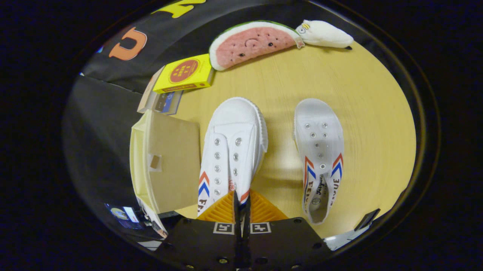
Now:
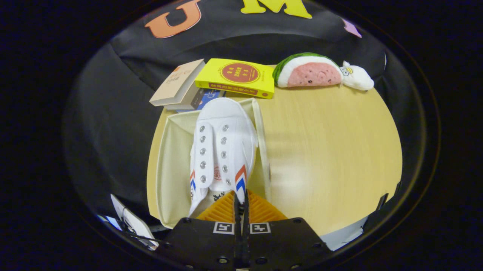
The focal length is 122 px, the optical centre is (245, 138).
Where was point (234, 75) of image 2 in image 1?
[178, 76]
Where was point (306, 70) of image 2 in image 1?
[229, 46]
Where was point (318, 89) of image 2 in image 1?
[265, 58]
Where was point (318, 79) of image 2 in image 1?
[251, 49]
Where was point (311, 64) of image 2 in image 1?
[231, 37]
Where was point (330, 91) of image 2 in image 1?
[282, 57]
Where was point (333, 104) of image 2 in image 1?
[281, 72]
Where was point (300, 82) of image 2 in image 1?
[230, 60]
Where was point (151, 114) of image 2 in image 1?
hidden
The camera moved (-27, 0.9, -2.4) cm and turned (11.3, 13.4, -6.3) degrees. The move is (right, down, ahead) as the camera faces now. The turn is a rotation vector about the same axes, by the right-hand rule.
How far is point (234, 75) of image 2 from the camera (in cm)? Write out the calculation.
Same point in image 1: (178, 76)
Lens distortion: too large to triangulate
Estimated depth ≈ 35.5 cm
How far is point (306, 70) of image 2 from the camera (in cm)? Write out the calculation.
Same point in image 1: (229, 46)
Lens distortion: too large to triangulate
Estimated depth ≈ 29.5 cm
